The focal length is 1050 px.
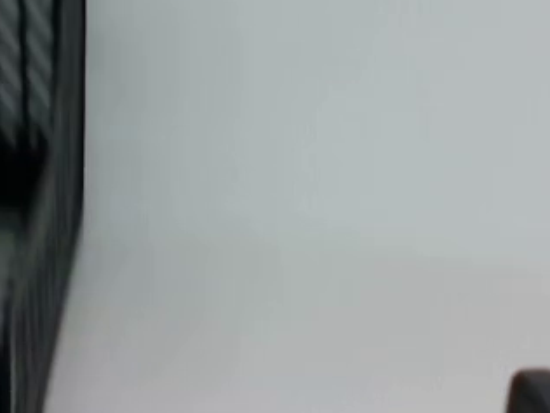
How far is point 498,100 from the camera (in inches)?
24.49

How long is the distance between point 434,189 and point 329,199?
61 mm

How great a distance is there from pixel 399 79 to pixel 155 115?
0.141 metres

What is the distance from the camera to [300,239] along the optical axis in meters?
0.630

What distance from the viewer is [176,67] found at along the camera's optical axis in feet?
1.973

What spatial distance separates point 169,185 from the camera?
0.631m

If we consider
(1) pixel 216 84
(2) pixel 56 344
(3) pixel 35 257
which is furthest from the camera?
(1) pixel 216 84

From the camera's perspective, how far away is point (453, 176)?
640 millimetres

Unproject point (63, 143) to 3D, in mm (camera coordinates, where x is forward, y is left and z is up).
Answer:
(495, 100, 30)

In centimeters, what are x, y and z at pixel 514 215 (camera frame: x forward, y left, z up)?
(65.4, -14.2, -0.5)

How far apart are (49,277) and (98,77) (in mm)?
168

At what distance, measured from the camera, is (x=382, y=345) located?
0.545 meters

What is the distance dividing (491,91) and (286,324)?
0.612 ft

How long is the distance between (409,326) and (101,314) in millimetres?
160

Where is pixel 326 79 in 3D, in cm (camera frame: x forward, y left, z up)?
(61.1, -2.9, 7.3)

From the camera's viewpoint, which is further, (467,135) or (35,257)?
(467,135)

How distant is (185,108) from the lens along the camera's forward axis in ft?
2.008

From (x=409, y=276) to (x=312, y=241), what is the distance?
0.060m

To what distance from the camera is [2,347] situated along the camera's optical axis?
1.180 feet

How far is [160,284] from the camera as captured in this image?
56.6cm

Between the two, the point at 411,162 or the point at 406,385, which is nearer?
the point at 406,385

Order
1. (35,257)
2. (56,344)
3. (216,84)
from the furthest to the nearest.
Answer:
(216,84)
(56,344)
(35,257)

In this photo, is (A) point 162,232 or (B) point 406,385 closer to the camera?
(B) point 406,385
